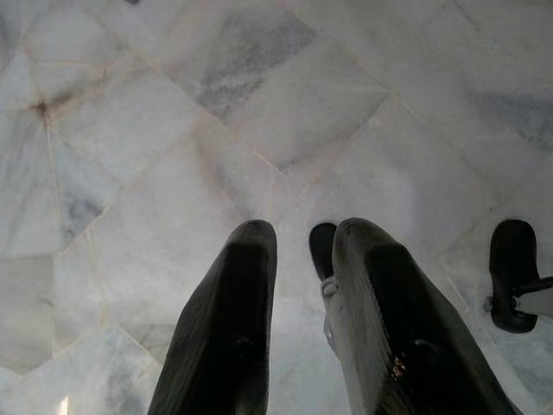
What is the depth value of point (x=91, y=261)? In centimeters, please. That's 74 centimeters.
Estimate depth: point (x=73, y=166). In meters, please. Roughly 0.74 meters.
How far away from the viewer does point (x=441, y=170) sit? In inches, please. It's about 26 inches away.
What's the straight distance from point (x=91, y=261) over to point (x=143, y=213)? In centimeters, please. 16 centimeters
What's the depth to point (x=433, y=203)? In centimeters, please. Approximately 65 centimeters.
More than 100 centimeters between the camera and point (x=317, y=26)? no
